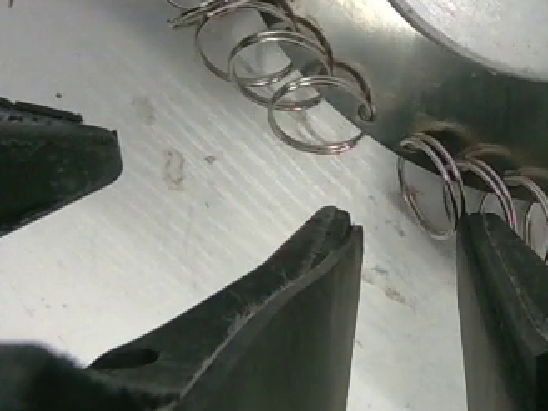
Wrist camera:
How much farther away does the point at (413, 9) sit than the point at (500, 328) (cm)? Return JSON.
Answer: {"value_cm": 5.9}
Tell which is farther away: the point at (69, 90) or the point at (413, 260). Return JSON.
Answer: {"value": "point at (69, 90)"}
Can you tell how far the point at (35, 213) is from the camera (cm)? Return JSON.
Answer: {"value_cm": 12.5}
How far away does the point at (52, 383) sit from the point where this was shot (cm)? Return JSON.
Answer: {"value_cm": 3.7}
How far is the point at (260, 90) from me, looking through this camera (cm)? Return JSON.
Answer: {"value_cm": 16.9}
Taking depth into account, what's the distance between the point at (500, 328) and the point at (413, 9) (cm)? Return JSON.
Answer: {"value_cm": 8.0}
